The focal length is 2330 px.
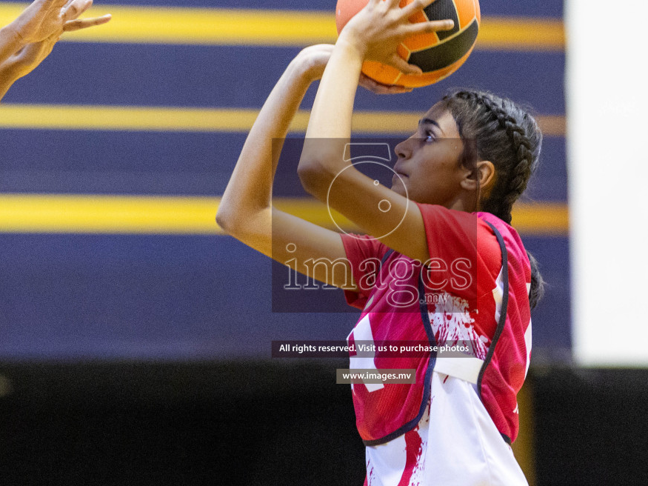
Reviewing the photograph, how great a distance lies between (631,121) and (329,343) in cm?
387

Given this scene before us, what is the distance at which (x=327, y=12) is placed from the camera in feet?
51.2

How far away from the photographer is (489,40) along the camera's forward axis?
1558 centimetres

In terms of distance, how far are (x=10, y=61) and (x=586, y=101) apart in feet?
32.5

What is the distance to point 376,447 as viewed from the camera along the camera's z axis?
17.0 feet

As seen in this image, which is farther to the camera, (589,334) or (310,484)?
(310,484)

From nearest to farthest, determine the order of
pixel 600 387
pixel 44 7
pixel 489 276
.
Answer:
pixel 489 276 → pixel 44 7 → pixel 600 387

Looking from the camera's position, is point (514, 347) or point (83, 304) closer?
point (514, 347)

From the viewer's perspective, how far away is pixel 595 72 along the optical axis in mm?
15887

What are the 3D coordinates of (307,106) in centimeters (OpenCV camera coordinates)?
(-11, -90, 1531)

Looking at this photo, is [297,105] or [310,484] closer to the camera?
[297,105]

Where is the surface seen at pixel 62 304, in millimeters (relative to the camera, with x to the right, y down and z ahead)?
(-1677, 397, 14982)

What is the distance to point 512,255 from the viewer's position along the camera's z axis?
17.0 ft

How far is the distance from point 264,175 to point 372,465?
2.40 ft

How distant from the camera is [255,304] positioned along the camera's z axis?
1518 cm

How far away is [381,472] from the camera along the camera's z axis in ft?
16.7

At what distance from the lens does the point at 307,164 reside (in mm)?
4698

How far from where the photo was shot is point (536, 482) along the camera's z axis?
23255 millimetres

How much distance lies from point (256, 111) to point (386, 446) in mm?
10152

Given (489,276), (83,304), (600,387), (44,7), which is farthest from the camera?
(600,387)

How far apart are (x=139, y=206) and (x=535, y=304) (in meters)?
9.64

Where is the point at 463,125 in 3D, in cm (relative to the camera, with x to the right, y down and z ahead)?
(32, -27, 531)

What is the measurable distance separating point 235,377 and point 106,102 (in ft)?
16.4
